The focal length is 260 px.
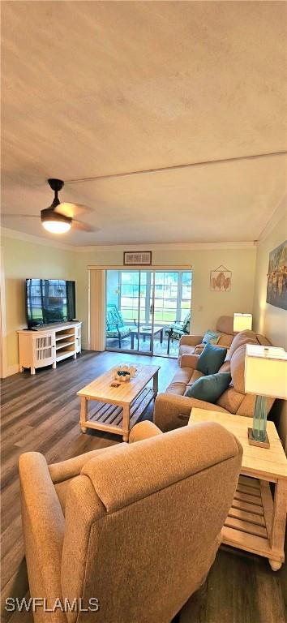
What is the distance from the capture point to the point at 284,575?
1.38 metres

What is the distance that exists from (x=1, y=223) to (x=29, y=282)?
1.03 m

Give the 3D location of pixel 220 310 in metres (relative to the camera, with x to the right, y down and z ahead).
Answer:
(1.55, -0.02, 5.18)

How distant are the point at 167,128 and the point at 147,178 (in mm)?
651

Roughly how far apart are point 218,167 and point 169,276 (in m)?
5.49

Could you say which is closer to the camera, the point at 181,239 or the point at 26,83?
the point at 26,83

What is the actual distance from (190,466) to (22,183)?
2.44 m

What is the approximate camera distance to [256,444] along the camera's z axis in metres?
1.54

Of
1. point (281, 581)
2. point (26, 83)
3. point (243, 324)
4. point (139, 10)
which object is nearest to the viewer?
point (139, 10)

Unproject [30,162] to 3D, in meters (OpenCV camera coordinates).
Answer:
(-0.81, -1.06, 1.82)

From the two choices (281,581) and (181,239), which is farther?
(181,239)

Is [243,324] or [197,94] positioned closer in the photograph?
[197,94]

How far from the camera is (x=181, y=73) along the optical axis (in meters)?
1.03

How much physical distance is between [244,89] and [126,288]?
19.4 ft

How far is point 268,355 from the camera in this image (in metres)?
1.43

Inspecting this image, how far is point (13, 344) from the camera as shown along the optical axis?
4.34 m

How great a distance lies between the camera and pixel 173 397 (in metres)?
2.16

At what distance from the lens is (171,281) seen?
737 centimetres

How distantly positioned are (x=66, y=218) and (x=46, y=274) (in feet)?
10.7

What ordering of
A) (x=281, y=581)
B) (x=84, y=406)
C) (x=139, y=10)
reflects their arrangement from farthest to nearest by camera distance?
(x=84, y=406) → (x=281, y=581) → (x=139, y=10)

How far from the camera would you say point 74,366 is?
15.9ft

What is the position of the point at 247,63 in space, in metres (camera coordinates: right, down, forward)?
(0.40, -0.95, 0.98)

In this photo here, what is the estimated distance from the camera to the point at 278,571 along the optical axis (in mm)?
1398
